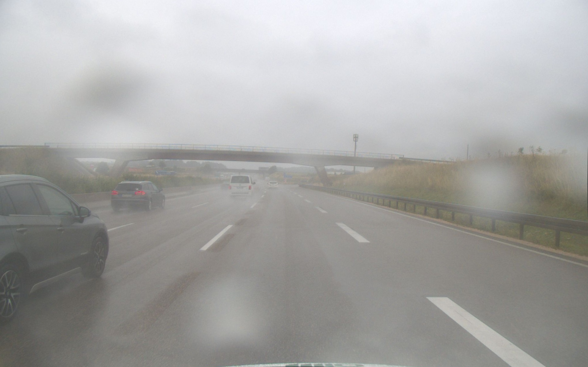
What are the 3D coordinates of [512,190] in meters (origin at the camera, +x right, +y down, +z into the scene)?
(10.83, 0.49, 25.05)

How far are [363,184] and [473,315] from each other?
204 ft

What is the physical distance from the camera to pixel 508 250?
11394 millimetres

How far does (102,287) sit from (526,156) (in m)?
28.6

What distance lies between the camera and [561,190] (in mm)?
20961

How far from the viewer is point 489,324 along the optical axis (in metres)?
5.34

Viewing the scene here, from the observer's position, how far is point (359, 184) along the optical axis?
69965 millimetres

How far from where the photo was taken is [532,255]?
10.7 m

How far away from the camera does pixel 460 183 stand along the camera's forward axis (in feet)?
109

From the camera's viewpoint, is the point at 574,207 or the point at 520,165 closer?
the point at 574,207

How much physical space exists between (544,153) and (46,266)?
27.1 meters

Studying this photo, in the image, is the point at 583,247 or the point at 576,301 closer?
the point at 576,301

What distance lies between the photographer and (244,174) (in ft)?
127

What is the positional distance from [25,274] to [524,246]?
35.9ft

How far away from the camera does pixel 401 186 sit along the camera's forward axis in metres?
47.4

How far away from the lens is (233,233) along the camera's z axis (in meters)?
14.4

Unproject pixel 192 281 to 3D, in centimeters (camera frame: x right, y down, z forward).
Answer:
(-164, 149, 765)

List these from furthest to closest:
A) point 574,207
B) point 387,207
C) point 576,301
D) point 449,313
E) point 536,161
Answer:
point 387,207 > point 536,161 > point 574,207 > point 576,301 > point 449,313

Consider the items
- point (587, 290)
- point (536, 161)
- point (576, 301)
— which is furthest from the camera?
point (536, 161)

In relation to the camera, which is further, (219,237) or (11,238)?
(219,237)

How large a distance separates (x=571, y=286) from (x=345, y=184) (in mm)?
45173

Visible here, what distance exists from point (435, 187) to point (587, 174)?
682 inches

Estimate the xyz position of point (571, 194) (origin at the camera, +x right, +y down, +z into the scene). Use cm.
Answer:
(1101, 53, 1995)
